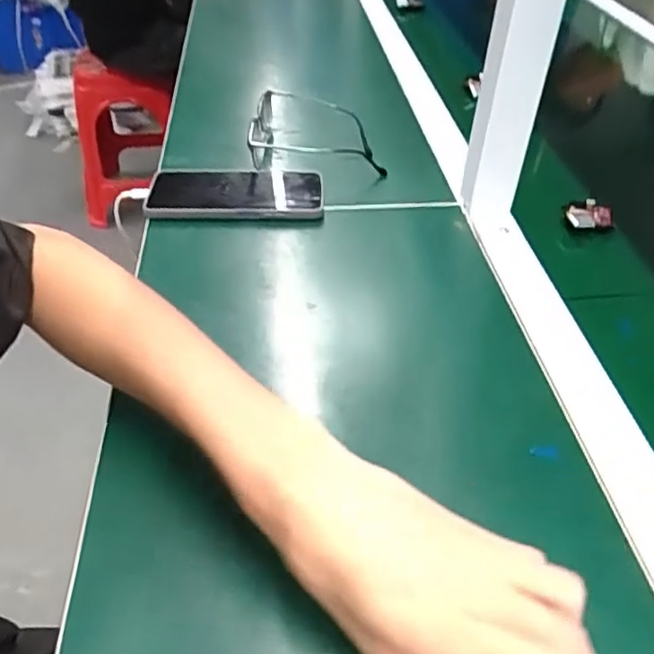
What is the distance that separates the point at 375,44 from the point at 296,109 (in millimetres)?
368

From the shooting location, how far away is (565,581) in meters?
0.258

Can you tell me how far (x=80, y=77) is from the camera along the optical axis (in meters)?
1.829

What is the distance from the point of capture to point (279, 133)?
741 mm

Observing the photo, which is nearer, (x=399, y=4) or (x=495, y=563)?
(x=495, y=563)

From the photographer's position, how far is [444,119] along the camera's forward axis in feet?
3.946

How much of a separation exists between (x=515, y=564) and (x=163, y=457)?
8.42 inches

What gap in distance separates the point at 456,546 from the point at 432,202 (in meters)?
0.408

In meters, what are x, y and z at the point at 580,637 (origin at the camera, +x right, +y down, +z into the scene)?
(0.101, 0.124, 0.247)

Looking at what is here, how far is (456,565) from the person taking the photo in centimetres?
26.1

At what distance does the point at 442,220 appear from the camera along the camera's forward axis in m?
0.605

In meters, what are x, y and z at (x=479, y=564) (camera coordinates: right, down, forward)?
(0.065, 0.101, 0.263)

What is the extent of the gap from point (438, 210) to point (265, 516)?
39.9 cm

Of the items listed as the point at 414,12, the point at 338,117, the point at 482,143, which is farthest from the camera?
the point at 414,12

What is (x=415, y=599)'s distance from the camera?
244 millimetres

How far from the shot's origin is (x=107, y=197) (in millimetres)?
1926

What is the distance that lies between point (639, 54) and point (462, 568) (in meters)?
1.604

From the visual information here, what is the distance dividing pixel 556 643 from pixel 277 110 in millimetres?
652

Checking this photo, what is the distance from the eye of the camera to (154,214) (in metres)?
0.594

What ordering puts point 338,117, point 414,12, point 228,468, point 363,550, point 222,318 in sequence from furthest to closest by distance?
1. point 414,12
2. point 338,117
3. point 222,318
4. point 228,468
5. point 363,550

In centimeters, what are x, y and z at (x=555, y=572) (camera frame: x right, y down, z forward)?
(9.7, 10.4, 26.2)
